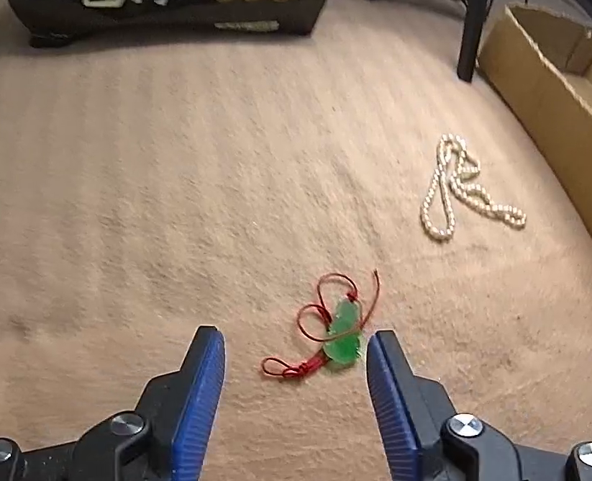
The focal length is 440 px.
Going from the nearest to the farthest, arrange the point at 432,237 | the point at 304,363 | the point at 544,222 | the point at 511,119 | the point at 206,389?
the point at 206,389
the point at 304,363
the point at 432,237
the point at 544,222
the point at 511,119

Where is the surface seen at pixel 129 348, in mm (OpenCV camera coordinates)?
(-71, 47, 177)

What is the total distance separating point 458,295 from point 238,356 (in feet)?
0.377

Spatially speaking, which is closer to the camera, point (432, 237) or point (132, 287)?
point (132, 287)

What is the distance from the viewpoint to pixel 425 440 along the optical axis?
7.4cm

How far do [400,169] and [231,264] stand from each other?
11.8 centimetres

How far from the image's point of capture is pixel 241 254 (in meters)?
0.210

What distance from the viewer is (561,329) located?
21.6 centimetres

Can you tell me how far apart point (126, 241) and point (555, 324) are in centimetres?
23.3

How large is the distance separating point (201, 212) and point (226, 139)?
5.2 cm

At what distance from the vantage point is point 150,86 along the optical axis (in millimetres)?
262

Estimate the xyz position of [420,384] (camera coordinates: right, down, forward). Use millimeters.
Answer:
(28, 33, 94)

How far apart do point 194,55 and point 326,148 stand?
0.120 m

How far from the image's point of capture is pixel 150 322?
0.607 feet

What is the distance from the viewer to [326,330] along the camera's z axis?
19.7cm

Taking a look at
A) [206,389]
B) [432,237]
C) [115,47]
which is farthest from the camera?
[115,47]

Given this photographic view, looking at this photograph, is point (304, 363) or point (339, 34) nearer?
point (304, 363)

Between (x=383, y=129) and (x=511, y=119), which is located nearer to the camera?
(x=383, y=129)

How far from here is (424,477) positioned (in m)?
0.067

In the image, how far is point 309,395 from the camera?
180 millimetres

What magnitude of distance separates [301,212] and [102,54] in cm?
18.7

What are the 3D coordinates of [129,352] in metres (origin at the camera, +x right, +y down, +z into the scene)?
(-0.071, 0.048, 0.176)

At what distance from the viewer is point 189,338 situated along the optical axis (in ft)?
0.605
